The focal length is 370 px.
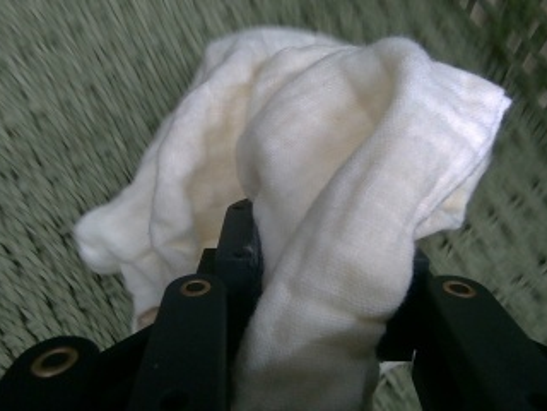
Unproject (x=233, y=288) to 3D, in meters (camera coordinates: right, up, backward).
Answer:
(-0.008, -0.017, -0.077)

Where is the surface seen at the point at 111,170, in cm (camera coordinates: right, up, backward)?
(-6.2, 1.3, -14.1)

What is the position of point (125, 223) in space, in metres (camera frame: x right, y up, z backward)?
(-0.046, -0.006, -0.114)

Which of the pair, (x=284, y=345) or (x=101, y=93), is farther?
(x=101, y=93)

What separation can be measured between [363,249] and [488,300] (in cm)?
2.5

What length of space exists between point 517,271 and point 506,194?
0.098 feet

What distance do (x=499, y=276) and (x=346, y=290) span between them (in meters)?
0.11

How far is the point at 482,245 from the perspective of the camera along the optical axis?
143 millimetres

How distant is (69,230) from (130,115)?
49 mm

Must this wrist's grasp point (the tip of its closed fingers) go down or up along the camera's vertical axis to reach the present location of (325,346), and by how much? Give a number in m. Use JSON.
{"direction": "down", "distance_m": 0.018}

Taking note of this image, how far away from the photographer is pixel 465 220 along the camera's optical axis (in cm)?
14.3

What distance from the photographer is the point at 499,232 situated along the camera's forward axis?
14.4 cm

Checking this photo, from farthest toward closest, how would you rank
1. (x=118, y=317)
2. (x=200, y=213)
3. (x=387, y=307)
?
1. (x=118, y=317)
2. (x=200, y=213)
3. (x=387, y=307)

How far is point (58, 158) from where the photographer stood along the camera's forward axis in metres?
0.14

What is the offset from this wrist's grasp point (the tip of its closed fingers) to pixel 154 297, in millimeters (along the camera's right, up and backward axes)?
(-46, -21, -2)

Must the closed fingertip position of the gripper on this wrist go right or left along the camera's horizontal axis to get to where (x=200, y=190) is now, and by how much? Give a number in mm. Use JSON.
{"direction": "left", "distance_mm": 31}

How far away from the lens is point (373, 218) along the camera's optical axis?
6.6 cm

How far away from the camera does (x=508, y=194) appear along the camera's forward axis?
0.14 meters

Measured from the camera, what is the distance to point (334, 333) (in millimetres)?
66

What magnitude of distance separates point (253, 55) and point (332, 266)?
76 millimetres

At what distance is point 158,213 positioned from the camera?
0.345ft

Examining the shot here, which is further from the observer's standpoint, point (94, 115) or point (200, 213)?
point (94, 115)

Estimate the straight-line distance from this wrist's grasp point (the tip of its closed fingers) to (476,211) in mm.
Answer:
76

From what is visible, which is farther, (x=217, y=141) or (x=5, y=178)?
(x=5, y=178)

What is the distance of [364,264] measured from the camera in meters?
0.06

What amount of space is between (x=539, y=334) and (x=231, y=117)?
0.14m

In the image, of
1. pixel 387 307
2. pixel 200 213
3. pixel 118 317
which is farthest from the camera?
pixel 118 317
